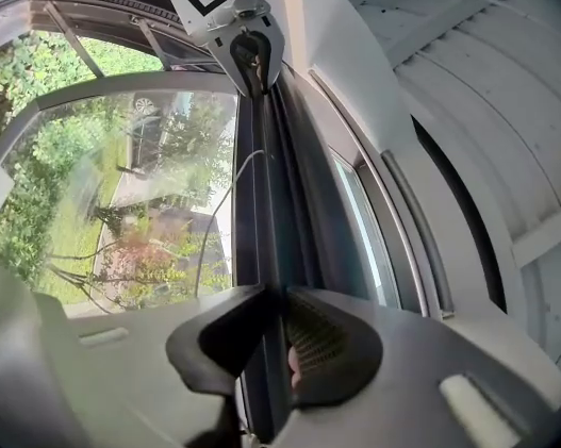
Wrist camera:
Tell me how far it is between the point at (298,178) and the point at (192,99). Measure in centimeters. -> About 37.7 cm.
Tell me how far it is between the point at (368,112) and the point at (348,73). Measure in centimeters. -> About 18.2 cm.
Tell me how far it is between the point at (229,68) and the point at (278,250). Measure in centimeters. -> About 23.7 cm.
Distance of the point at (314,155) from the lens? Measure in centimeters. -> About 13.8 cm.
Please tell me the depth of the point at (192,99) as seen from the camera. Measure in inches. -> About 11.4 in.
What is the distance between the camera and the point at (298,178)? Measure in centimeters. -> About 13.7 cm.
